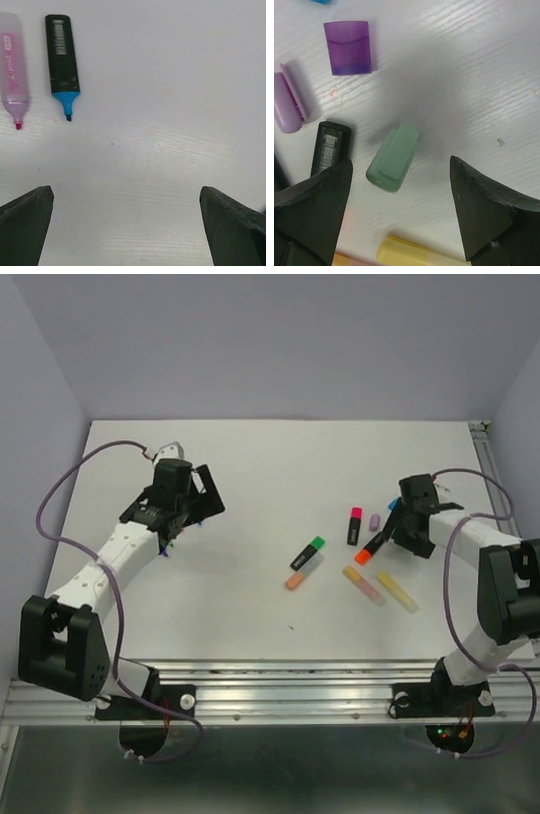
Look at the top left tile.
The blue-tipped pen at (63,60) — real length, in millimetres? I'd put the blue-tipped pen at (63,60) at 99 mm.
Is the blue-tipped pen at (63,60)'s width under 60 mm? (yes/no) Yes
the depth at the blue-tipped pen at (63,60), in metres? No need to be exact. That's 0.25 m.
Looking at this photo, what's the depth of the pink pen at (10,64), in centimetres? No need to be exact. Approximately 24 cm.
